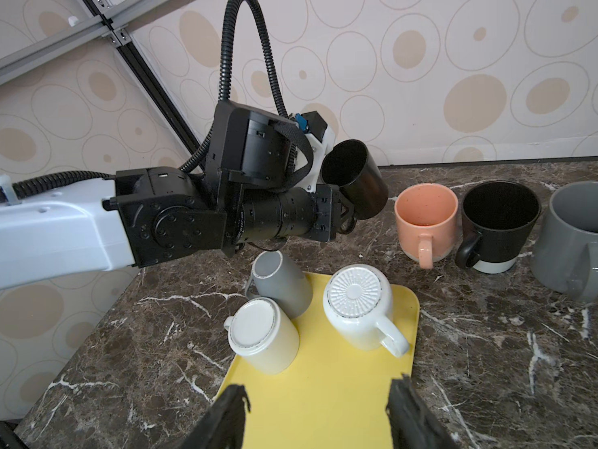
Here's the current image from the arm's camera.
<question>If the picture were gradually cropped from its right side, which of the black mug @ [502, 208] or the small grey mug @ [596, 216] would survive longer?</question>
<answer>The black mug.</answer>
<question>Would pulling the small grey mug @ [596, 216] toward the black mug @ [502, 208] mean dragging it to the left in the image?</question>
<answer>Yes.</answer>
